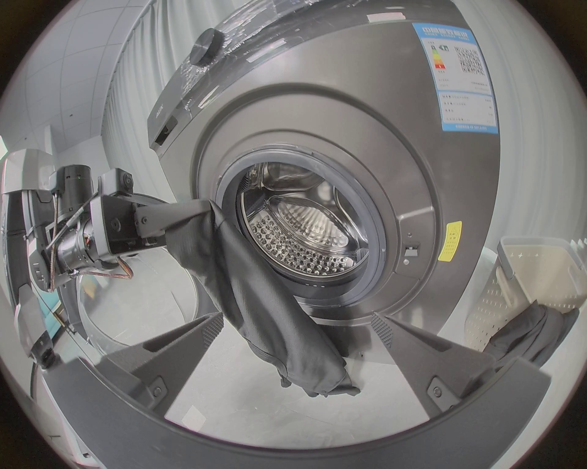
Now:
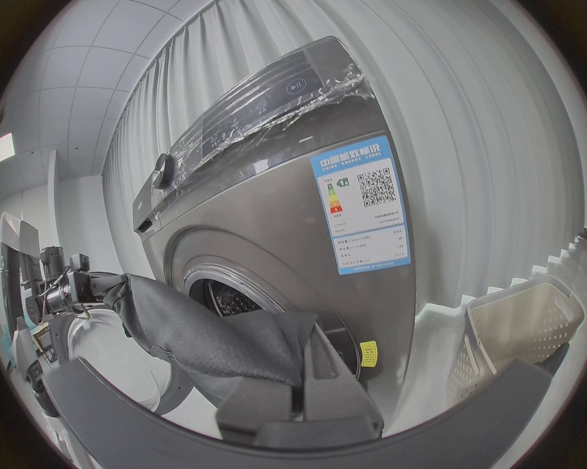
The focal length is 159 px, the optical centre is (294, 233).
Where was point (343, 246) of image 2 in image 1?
[447, 101]
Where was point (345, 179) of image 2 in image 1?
[445, 46]
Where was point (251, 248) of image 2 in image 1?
[335, 103]
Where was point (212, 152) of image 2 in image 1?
[293, 7]
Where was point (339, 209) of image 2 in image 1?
[443, 66]
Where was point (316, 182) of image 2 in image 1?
[420, 41]
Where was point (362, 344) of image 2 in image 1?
[449, 226]
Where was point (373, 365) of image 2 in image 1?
[450, 258]
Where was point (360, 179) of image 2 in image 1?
[457, 50]
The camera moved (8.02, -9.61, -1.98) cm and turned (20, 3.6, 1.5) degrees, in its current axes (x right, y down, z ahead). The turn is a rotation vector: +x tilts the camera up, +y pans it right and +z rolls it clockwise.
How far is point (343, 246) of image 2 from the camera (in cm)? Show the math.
Same point in image 1: (447, 101)
Lens distortion: too large to triangulate
Estimated depth ≈ 14.0 cm
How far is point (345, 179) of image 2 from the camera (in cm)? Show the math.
Same point in image 1: (445, 46)
Lens distortion: too large to triangulate
Estimated depth ≈ 12.4 cm
